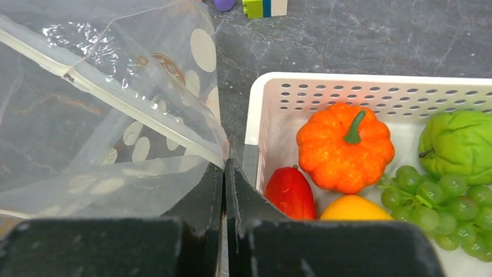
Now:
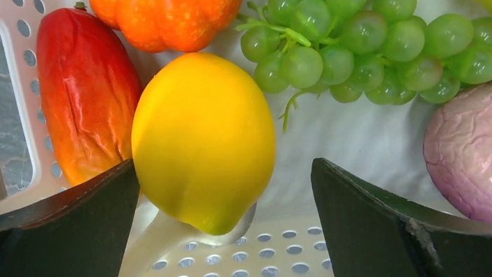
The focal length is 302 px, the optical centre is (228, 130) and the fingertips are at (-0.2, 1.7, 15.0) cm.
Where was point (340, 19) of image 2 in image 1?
[447, 197]
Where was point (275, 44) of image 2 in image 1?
[404, 201]
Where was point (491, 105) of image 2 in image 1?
out of view
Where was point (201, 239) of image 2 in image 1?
out of view
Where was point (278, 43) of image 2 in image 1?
[405, 201]
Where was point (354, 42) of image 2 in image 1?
[457, 212]
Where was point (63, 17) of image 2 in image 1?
[288, 171]
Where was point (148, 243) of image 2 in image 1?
out of view
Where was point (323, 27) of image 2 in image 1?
[438, 199]
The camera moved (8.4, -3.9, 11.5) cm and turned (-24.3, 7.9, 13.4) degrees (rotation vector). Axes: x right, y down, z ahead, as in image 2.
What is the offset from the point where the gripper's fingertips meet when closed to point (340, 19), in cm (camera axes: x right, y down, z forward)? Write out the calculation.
In image 1: (447, 197)
Lens distortion: too large to triangulate
Depth by eye ≈ 13.3 cm
Right of the camera = (x − centre x) × depth / focal length = (340 − 228) × 13.3 / 302 = 4.9 cm
Down from the camera = (y − centre y) × depth / focal length = (19 − 130) × 13.3 / 302 = -4.9 cm
Offset = (right, down, depth) − fingertips = (4.9, -4.9, 13.3) − (-0.2, 1.7, 15.0) = (5.1, -6.6, -1.7) cm
Between the fingers? no
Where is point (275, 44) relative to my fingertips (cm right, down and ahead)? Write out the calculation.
In image 1: (404, 201)
Lens distortion: small
With the camera's turn undone = (404, 201) rotated by (24.3, -7.9, -13.4) degrees = (351, 35)
Shift in x = 351 − 275 = 76 px
Pixels from centre = 351 − 228 = 123 px
Depth = (focal length × move right − pixels from centre × move ahead) / shift = (302 × 8.4 − 123 × 11.5) / 76 = (2536.8 − 1414.5) / 76 = 1122.3 / 76 = 14.8 cm
Right of the camera = (x − centre x) × depth / focal length = (275 − 228) × 14.8 / 302 = 2.3 cm
Down from the camera = (y − centre y) × depth / focal length = (44 − 130) × 14.8 / 302 = -4.2 cm
Offset = (right, down, depth) − fingertips = (2.3, -4.2, 14.8) − (-0.2, 1.7, 15.0) = (2.5, -5.9, -0.2) cm
Between the fingers? no
